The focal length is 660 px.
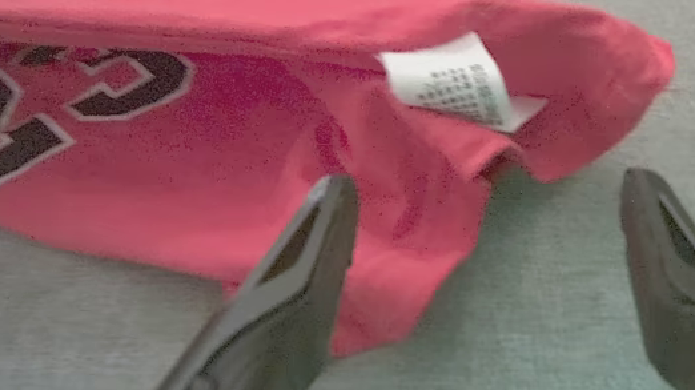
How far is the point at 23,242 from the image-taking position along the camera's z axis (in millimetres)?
211

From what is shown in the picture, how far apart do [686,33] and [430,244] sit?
0.502 feet

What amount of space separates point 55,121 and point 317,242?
6.73 inches

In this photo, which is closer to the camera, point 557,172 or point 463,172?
point 463,172

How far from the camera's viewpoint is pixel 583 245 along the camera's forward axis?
173 millimetres

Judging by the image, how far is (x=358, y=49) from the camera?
0.163 m

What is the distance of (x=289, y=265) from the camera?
0.313ft

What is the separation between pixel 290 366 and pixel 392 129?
91 millimetres

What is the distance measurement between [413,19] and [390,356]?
0.272 ft

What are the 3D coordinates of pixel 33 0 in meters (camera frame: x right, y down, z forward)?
(-0.077, -0.049, 0.177)

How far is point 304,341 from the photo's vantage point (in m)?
0.089

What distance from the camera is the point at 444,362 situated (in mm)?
160

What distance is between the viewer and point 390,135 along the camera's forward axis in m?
0.167

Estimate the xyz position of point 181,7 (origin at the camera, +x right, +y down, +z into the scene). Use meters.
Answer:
(-0.042, -0.048, 0.175)

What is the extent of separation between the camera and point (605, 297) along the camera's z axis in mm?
161

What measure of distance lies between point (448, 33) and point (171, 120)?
0.107 metres

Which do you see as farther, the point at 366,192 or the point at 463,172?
the point at 366,192

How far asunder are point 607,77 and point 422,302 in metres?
0.072

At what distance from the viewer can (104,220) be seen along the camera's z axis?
0.205 m

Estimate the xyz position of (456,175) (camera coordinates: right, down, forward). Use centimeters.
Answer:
(2.6, -0.5, 15.9)
